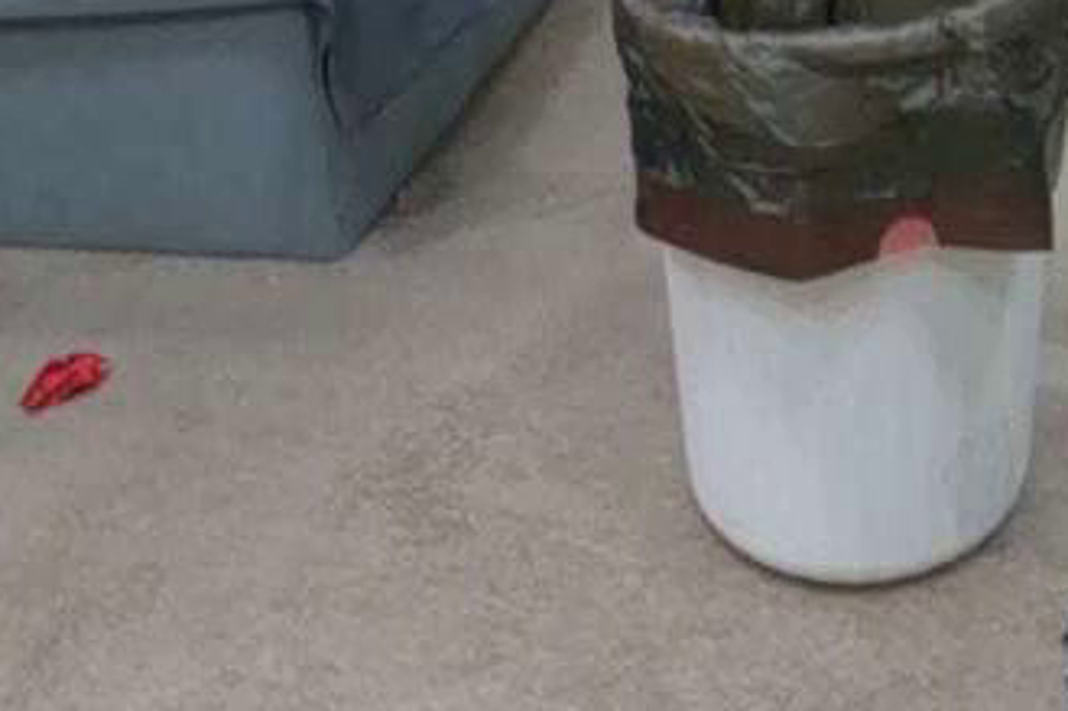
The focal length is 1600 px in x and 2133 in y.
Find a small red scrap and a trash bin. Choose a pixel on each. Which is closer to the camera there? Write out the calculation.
Small red scrap: at (76, 374), depth ≈ 115.9 cm
Trash bin: at (897, 316), depth ≈ 76.7 cm
Comparison: 76.7 < 115.9
Closer: trash bin
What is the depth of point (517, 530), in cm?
93.1
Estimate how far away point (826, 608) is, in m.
0.827
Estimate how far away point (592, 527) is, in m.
0.918
